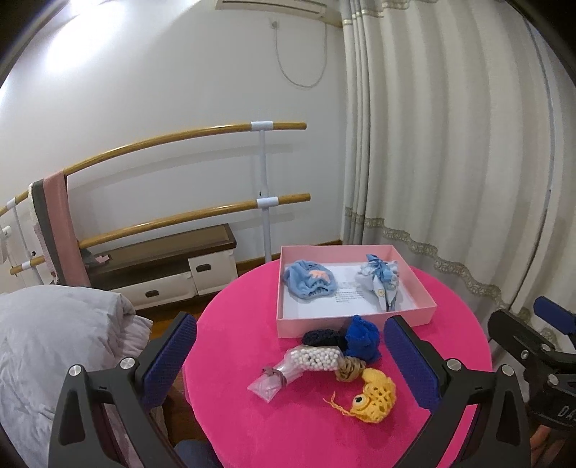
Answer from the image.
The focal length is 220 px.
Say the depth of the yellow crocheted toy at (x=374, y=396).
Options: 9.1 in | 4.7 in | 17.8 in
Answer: 9.1 in
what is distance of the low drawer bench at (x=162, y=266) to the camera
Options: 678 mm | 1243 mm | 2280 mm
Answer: 1243 mm
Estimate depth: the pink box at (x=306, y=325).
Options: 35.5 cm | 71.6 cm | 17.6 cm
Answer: 35.5 cm
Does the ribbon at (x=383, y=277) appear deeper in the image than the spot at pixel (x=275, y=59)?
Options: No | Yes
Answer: No
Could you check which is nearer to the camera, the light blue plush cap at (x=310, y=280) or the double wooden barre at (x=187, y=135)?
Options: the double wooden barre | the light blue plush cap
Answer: the light blue plush cap
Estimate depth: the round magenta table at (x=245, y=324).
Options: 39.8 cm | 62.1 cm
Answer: 39.8 cm
